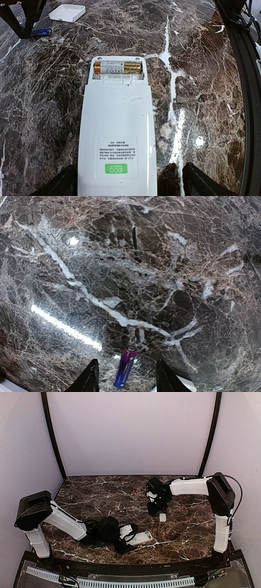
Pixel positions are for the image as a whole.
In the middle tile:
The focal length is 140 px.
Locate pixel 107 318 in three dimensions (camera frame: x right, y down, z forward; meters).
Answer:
(-0.015, 0.018, 0.104)

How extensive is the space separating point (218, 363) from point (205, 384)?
2.9cm

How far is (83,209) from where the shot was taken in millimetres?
93

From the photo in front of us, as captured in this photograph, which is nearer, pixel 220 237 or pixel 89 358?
pixel 220 237

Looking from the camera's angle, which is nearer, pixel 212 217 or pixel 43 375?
pixel 212 217

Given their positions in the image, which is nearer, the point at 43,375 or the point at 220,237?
the point at 220,237

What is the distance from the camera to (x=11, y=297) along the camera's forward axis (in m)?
0.11

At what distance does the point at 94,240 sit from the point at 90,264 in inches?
0.72

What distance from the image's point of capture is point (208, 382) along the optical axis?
0.11m

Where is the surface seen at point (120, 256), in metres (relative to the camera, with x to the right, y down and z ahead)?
(-0.004, -0.027, 0.097)

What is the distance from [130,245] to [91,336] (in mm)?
76

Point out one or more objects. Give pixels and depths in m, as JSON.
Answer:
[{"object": "blue battery", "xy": [124, 368], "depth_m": 0.105}]

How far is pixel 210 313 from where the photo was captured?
10.0 cm

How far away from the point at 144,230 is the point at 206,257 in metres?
0.05

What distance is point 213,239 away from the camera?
0.09m

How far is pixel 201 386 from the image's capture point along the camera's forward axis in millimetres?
112

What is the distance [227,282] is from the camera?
3.75 inches

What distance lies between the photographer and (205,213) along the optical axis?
0.09 m
